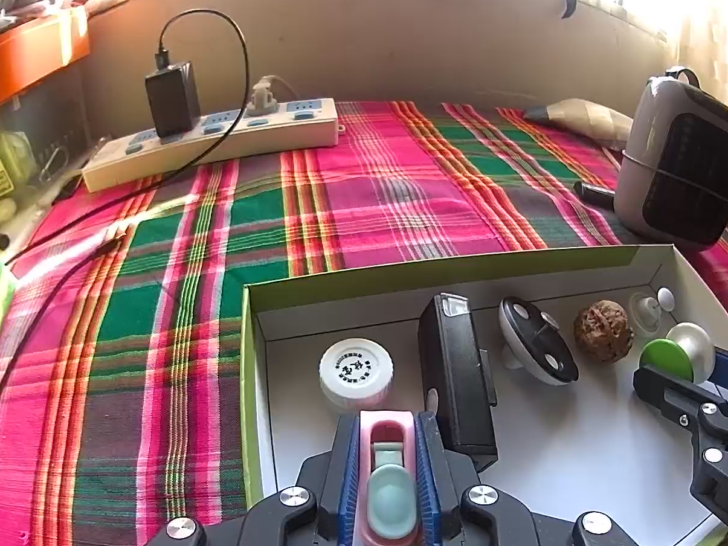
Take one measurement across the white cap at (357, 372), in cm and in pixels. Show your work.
Actual span ≈ 2.7 cm
Opposite edges: (319, 380), (393, 366)
Apparent span = √((393 - 319)² + (380 - 366)²) = 75 px
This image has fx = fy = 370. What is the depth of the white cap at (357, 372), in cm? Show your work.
Depth = focal length × actual span / apparent span = 370 × 2.7 / 75 = 13.3 cm
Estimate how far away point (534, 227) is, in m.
0.23
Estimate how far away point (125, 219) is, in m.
0.23
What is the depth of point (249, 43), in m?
0.35
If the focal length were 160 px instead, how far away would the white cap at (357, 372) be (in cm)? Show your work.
Depth = focal length × actual span / apparent span = 160 × 2.7 / 75 = 5.8 cm
